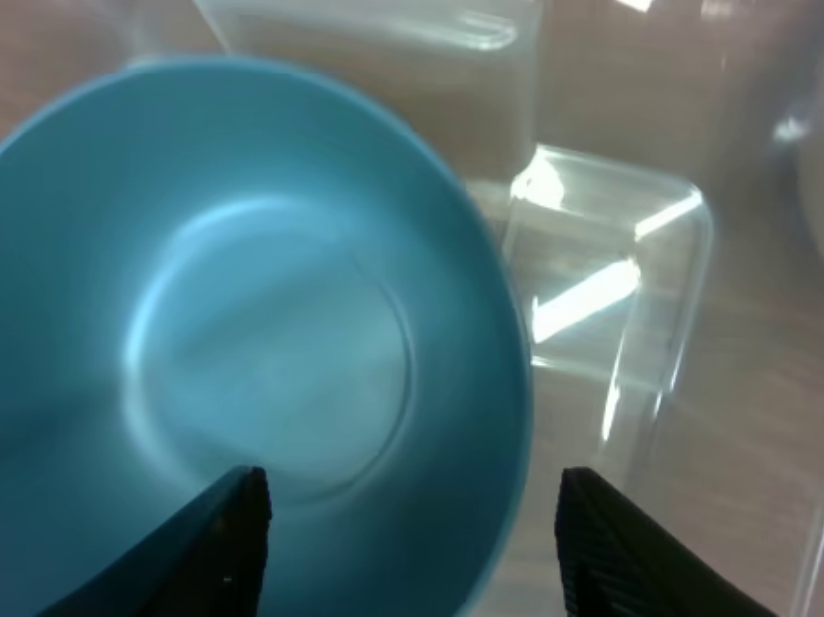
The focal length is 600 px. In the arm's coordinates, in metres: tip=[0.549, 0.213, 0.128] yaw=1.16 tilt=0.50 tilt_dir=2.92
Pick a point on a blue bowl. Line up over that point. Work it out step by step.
Blue bowl: pixel (188, 340)
Spot straight below the gripper: (433, 417)
Gap right in the image: about -0.084 m
Gap up in the image: about 0.022 m
Image right, in the arm's axes = (cos(yaw), sin(yaw)) = (cos(1.16), sin(1.16)) = (0.399, 0.917)
Image up, in the arm's axes = (-sin(yaw), cos(yaw)) = (-0.917, 0.399)
Move = gap right * image right + gap up * image up = -0.084 * (0.399, 0.917) + 0.022 * (-0.917, 0.399) = (-0.054, -0.068) m
New position = tip + move = (0.549, 0.213) + (-0.054, -0.068) = (0.495, 0.145) m
Length of the move = sqrt((-0.054)^2 + (-0.068)^2) = 0.087 m
Lined up before the move (within 0.02 m)? 0.087 >= 0.02, so no
